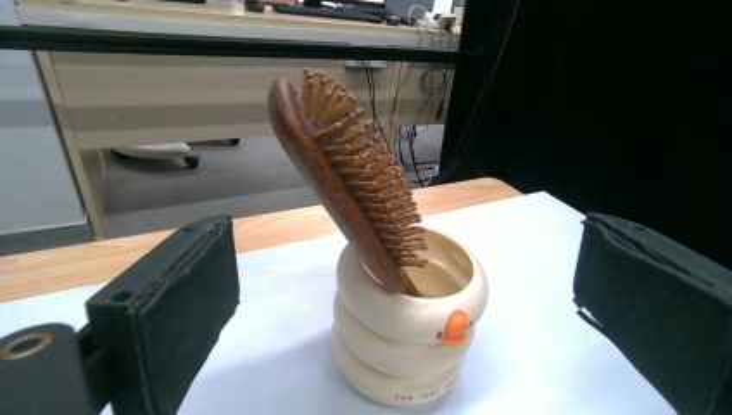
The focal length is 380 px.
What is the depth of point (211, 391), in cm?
25.7
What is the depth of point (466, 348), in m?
0.250
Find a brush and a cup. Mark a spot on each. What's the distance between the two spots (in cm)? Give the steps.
Brush: pixel (346, 173), depth: about 16.7 cm
Cup: pixel (406, 332), depth: about 22.1 cm
Offset across the image: about 9.5 cm
Depth offset = 22.1 - 16.7 = 5.4 cm
Straight-line distance = sqrt(offset across the image^2 + depth offset^2) = sqrt(9.5^2 + 5.4^2) = 10.9 cm
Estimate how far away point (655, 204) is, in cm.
114.7
